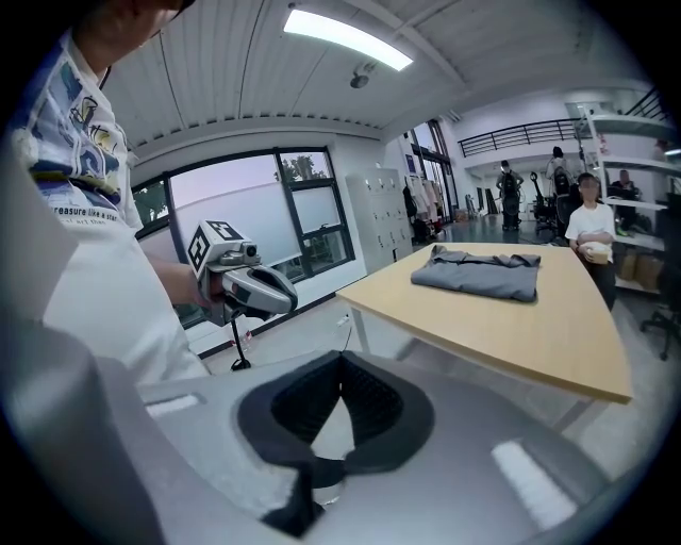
[request] Which of point [451, 350] and point [284, 138] is the camera farther from?
[reply] point [284, 138]
[request] What depth does the camera see point [269, 204] at, in metres?
[reply] 2.2
[request] Tell me the distance from the viewpoint to point [229, 220]. Use metres.
[reply] 2.0
[request] How much is the distance from point [269, 204] to point [229, 220], in metres?
[reply] 0.6
